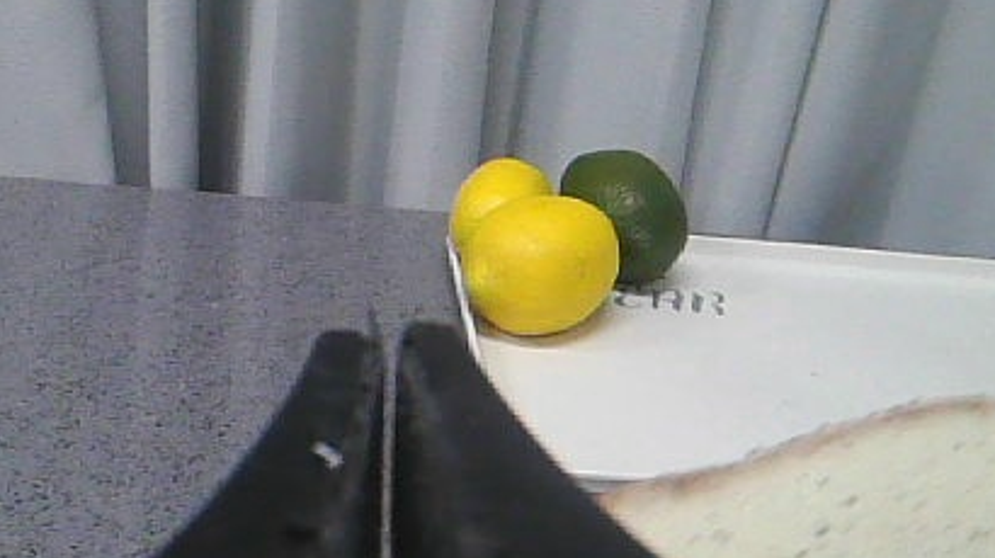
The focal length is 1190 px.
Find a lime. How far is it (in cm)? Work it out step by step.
Pixel: (627, 207)
Edge pixels: (597, 151), (667, 270)
Span in pixels = sqrt((667 - 597)^2 + (270 - 151)^2) = 138 px
Physical span: about 7.3 cm
Depth = focal length * physical span / span in pixels = 1190 * 7.3 / 138 = 62.9 cm
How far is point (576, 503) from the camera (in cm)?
8.2
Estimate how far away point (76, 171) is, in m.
0.732
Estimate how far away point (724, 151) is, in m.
0.742
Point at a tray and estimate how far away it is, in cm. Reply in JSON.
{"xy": [821, 377], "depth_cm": 54.7}
